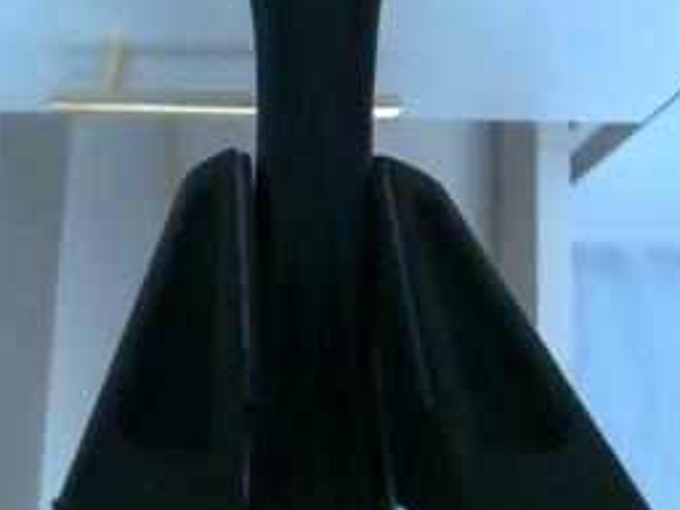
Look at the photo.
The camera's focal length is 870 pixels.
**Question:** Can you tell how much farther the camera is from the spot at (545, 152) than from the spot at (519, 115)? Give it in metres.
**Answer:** Approximately 0.075 m.

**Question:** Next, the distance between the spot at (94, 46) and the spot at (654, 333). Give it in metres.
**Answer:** Roughly 0.826 m in a straight line.

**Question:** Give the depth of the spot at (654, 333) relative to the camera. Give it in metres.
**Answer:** It's roughly 1.018 m from the lens.

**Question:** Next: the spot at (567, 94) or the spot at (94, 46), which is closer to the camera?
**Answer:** That would be the spot at (94, 46).

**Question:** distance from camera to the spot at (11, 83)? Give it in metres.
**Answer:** About 0.395 m.

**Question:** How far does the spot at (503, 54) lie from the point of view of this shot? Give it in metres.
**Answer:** About 0.369 m from the camera.

